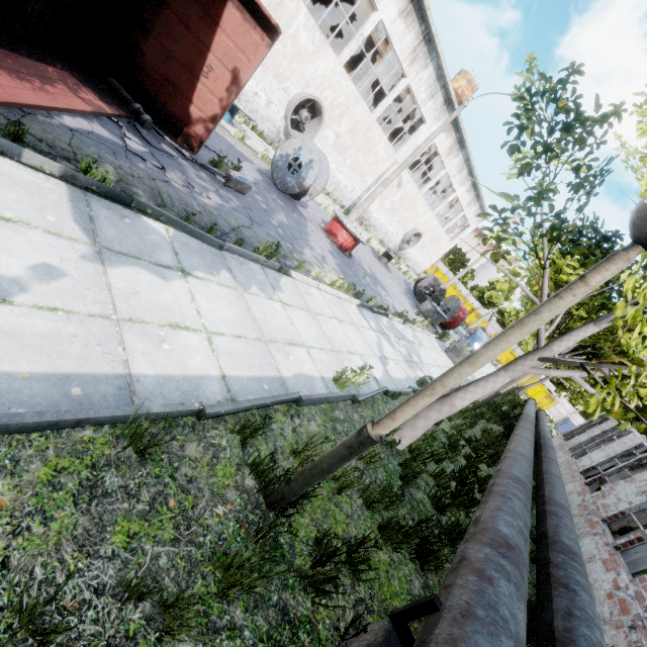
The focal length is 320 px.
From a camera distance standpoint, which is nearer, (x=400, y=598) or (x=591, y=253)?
(x=400, y=598)

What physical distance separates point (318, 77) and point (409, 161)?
6278 millimetres

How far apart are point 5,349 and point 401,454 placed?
5.26m

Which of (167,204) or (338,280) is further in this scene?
(338,280)

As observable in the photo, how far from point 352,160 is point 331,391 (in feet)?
66.9

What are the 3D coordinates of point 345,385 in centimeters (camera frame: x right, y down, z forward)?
(38, 109, 565)

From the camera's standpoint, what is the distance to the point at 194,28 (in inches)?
239

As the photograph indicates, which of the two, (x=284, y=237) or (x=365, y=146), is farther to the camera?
(x=365, y=146)

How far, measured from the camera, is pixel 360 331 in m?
8.36

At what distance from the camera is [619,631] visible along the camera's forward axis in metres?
5.93

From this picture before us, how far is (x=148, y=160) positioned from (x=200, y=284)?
2.95m

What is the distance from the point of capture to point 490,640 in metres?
1.89

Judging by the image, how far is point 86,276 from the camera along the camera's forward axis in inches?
122

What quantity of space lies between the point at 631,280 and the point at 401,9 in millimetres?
19268

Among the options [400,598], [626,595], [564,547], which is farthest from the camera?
[626,595]

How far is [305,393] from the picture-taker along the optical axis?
457 cm

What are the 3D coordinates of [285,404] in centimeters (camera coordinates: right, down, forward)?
(-48, 102, 406)

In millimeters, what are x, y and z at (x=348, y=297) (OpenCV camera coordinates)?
(700, -729, 9148)

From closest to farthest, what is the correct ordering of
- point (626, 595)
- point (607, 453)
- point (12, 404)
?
point (12, 404) → point (626, 595) → point (607, 453)

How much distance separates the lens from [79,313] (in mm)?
2779

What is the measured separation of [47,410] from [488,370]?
31246 millimetres

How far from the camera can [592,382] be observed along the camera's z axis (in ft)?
36.7

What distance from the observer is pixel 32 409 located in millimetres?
2090
